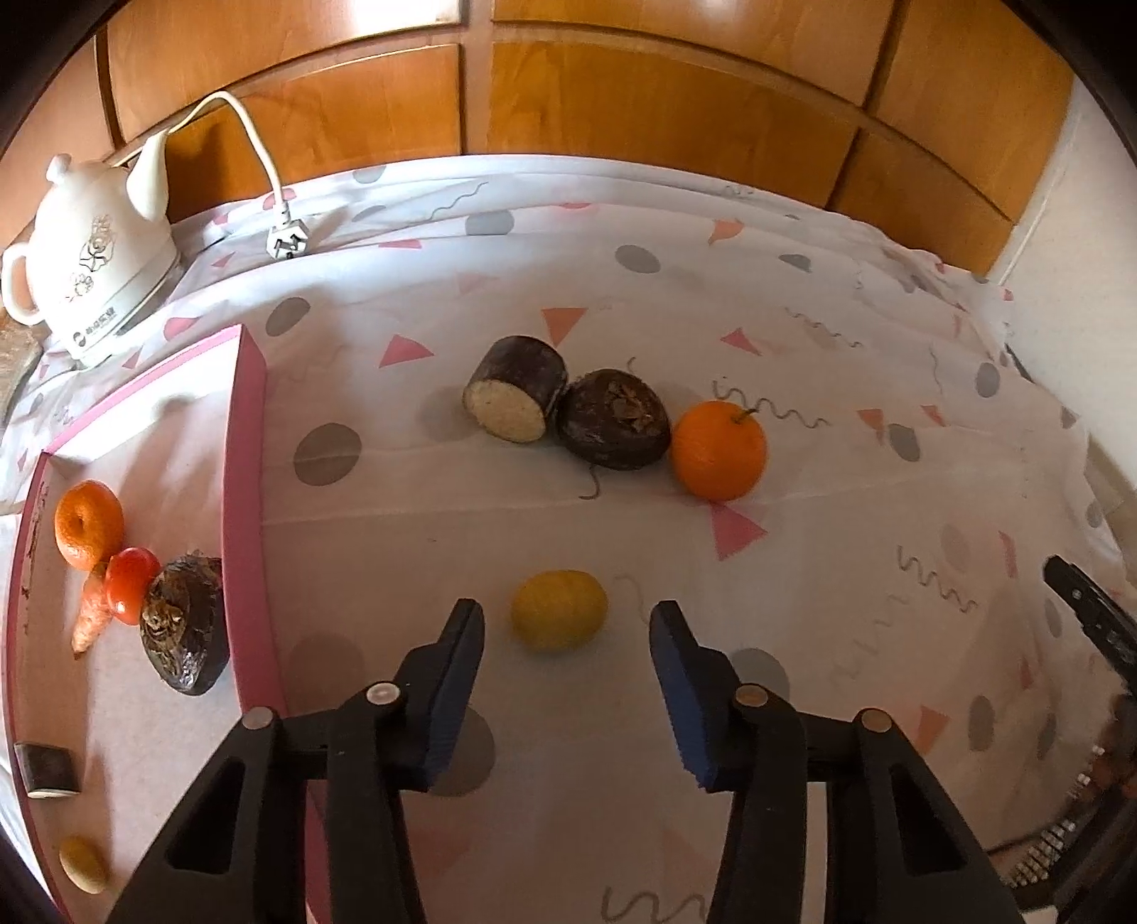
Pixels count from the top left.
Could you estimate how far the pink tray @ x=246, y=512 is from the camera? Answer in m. Approx. 0.126 metres
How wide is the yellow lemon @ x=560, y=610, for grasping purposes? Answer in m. Approx. 0.030 metres
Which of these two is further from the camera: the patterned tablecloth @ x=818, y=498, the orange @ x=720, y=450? The patterned tablecloth
